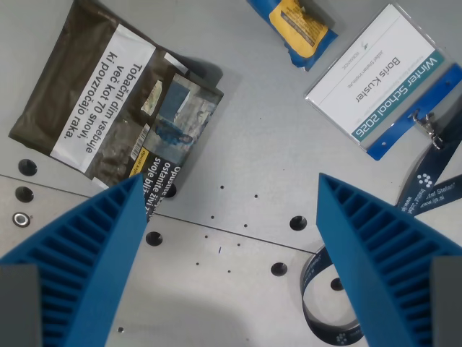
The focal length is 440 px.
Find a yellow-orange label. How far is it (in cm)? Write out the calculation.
Pixel: (302, 32)
Edges: (286, 39), (307, 15)
Span in pixels = √((307 − 286)² + (39 − 15)²) = 32 px
Real span ≈ 2.4 cm
Depth = focal length × real span ÷ span in pixels = 440 × 2.4 ÷ 32 = 33.0 cm
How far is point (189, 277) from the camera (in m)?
0.486
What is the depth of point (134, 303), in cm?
50.0
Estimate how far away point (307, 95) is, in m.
0.402
